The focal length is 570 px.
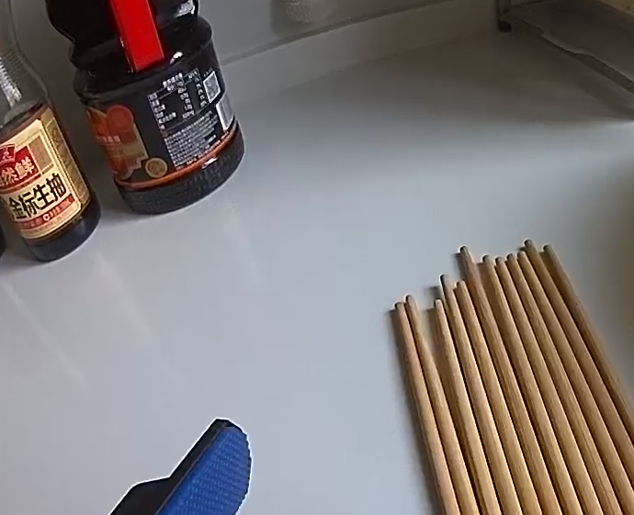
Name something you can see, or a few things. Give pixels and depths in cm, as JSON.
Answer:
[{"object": "white counter", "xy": [310, 169], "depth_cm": 38.4}]

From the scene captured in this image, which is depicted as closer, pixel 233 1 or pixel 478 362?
pixel 478 362

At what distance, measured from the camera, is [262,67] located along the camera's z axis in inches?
18.77

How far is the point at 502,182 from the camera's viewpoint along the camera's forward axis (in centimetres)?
32.8

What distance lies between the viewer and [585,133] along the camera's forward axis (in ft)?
1.14

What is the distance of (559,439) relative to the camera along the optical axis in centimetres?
19.8

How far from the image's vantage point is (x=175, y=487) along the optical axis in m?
0.09

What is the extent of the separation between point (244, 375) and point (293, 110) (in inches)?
10.17

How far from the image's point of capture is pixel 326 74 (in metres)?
0.49

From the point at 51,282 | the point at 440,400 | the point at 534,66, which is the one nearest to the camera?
the point at 440,400

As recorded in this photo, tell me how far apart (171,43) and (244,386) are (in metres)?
0.21

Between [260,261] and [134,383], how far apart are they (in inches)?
3.97

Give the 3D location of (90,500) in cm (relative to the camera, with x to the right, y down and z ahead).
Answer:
(-11.5, 11.1, 23.8)

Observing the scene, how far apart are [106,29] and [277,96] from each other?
199mm

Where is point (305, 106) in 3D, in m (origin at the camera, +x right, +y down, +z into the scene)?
(-0.013, -0.125, 0.459)

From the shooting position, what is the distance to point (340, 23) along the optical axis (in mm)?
476

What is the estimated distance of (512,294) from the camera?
25.8cm
